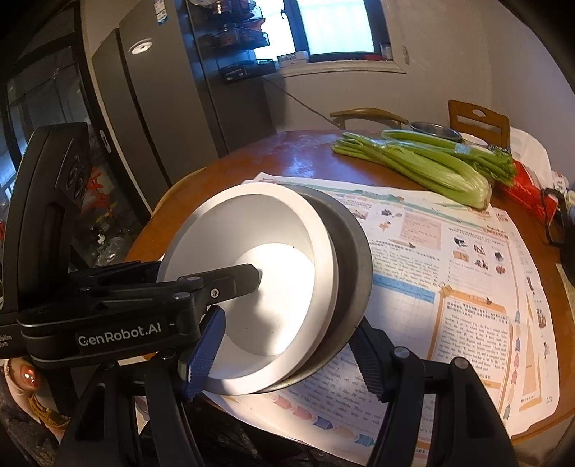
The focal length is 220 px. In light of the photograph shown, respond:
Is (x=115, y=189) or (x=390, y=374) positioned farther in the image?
(x=115, y=189)

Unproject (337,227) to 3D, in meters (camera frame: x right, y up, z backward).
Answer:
(0.027, 0.012, -0.113)

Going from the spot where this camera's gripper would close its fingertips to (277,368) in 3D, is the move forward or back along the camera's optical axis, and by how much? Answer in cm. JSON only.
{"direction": "back", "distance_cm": 4.9}

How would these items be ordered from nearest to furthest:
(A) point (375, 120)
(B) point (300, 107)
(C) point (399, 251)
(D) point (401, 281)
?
(D) point (401, 281)
(C) point (399, 251)
(A) point (375, 120)
(B) point (300, 107)

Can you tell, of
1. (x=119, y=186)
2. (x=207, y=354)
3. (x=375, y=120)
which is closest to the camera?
(x=207, y=354)

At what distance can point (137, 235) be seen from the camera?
161.5 cm

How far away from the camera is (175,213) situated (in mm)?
445

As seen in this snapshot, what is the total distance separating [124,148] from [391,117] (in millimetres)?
1757

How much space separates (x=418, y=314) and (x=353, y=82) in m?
1.40

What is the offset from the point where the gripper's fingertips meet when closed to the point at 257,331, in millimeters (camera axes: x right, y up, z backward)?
(-19, -13, 0)

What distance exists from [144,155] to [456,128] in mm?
1842

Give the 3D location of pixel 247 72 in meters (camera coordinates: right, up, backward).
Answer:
(-0.179, 0.846, -0.776)

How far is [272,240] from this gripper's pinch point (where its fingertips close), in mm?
47

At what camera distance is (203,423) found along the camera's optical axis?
0.758 ft

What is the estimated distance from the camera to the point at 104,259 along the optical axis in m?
1.10

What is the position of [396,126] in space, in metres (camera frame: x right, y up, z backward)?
(0.693, 0.773, -1.082)

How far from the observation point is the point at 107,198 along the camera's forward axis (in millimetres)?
1286

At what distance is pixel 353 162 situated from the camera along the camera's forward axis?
0.47 meters

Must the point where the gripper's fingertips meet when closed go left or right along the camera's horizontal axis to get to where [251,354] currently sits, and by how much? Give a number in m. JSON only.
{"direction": "left", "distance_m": 0.022}

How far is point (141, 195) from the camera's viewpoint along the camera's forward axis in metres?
1.45

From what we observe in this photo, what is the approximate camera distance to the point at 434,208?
0.995ft

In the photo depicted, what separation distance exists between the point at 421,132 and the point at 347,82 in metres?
0.93

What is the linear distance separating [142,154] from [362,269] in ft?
5.04

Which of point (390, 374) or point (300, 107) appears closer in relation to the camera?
point (390, 374)

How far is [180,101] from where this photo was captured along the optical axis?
0.78 m

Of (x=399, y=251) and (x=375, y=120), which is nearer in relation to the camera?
(x=399, y=251)

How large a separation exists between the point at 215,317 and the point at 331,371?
0.13 meters
